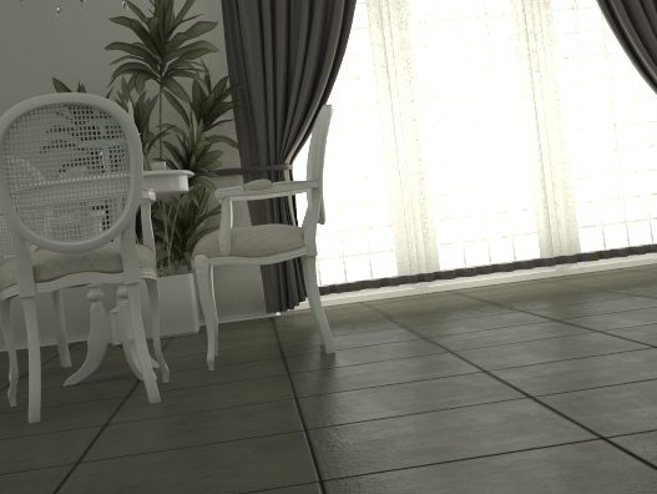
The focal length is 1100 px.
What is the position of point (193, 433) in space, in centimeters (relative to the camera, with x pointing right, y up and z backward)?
(-37, -52, -310)

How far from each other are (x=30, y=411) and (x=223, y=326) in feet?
10.3

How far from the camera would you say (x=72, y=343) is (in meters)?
6.94

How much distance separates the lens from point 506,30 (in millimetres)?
7149

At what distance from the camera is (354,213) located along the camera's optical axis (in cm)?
716

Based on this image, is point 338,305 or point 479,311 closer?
point 479,311

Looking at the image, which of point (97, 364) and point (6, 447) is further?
point (97, 364)

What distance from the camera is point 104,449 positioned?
303 centimetres

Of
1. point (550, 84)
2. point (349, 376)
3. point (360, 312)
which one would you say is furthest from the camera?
point (550, 84)

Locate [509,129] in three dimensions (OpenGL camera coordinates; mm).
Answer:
(1197, 780, -7208)

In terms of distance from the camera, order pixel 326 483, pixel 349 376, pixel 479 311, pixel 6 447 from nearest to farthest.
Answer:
pixel 326 483 < pixel 6 447 < pixel 349 376 < pixel 479 311

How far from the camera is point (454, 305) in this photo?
6270 mm

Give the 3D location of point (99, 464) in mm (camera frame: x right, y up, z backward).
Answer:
(-572, -545, -2826)

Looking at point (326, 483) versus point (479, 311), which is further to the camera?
point (479, 311)

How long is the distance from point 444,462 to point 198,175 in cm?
436

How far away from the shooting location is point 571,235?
7181mm

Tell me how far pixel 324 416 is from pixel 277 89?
404 cm

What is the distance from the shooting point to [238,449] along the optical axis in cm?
278

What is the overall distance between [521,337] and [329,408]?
1.35 meters

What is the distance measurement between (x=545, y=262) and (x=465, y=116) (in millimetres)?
1101

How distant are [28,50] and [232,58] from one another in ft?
4.20

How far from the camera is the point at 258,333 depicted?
6001 mm

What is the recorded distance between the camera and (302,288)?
268 inches
